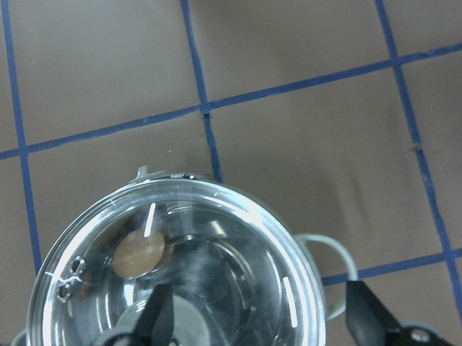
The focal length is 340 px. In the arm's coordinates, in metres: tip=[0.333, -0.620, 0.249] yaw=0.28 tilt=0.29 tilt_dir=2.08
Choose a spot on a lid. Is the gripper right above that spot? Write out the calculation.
Lid: at (185, 233)
Going straight down, the gripper lands at: (258, 260)
Offset right in the picture: about -0.078 m
Offset up in the picture: about 0.029 m
Picture right, in the arm's axes = (cos(yaw), sin(yaw)) = (cos(0.28), sin(0.28)) = (0.961, 0.276)
Picture up, in the arm's axes = (-sin(yaw), cos(yaw)) = (-0.276, 0.961)
Move = offset right * picture right + offset up * picture up = -0.078 * (0.961, 0.276) + 0.029 * (-0.276, 0.961) = (-0.083, 0.006) m
Goal = tip + move = (0.333, -0.620) + (-0.083, 0.006) = (0.250, -0.614) m
Distance to move = sqrt((-0.083)^2 + 0.006^2) = 0.083 m
Lined up (within 0.02 m)? 0.083 >= 0.02, so no
